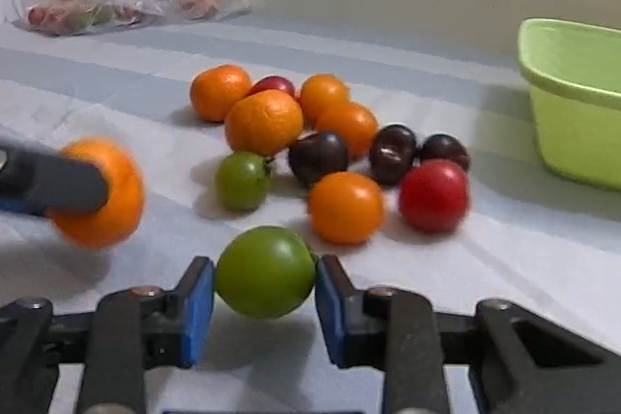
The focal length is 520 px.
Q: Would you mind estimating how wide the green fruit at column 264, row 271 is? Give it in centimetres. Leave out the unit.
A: 2.6
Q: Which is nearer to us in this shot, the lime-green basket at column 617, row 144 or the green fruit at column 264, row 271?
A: green fruit
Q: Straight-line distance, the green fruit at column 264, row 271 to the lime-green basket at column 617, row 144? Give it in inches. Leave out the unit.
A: 7.2
